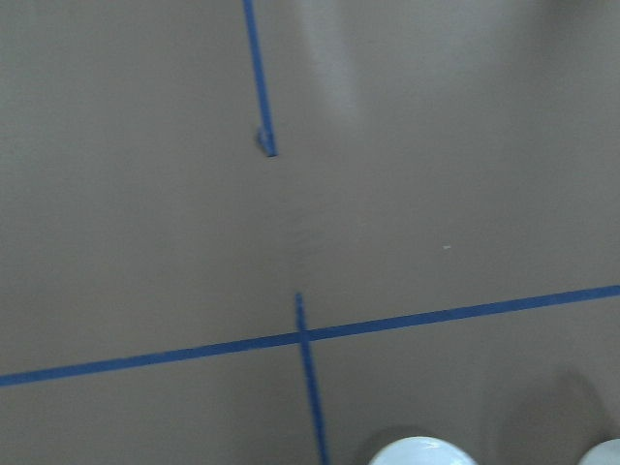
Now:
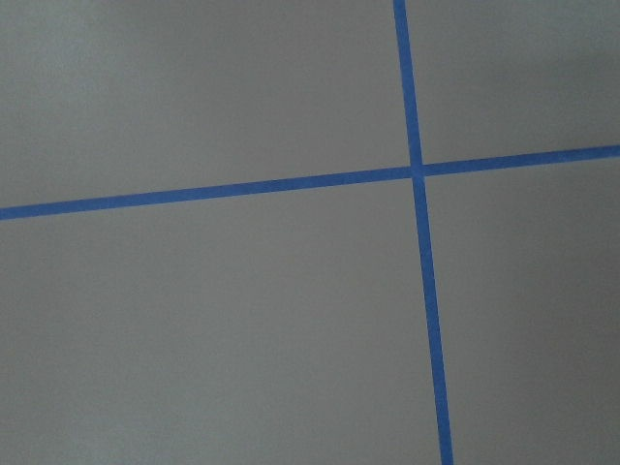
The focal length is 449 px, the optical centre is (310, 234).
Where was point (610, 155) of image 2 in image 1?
[478, 321]
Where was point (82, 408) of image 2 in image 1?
out of view
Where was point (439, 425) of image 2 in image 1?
out of view
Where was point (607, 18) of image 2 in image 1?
[461, 197]
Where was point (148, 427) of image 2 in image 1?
out of view
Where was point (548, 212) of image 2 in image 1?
[425, 378]
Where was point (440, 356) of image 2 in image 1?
out of view
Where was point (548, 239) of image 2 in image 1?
[427, 403]
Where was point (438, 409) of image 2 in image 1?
out of view
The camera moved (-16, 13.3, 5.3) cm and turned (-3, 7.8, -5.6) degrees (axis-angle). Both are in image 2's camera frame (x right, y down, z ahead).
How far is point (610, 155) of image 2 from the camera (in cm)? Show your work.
In image 1: (478, 321)
Lens distortion: small
Without the rotation = (478, 321) rotated by (3, -7.8, 5.6) degrees = (403, 306)
Parallax in x = 403 - 610 = -207 px
Pixels from centre = 403 - 310 = 93 px
Depth = (focal length · move right - pixels from centre · move ahead) / parallax = (449 · (-16) - 93 · 5.3) / (-207) = (-7184 - 492.9) / (-207) = -7676.9 / (-207) = 37.1 cm
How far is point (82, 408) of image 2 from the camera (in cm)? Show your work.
In image 1: out of view, so can't triangulate
Estimated depth ≈ 37.6 cm
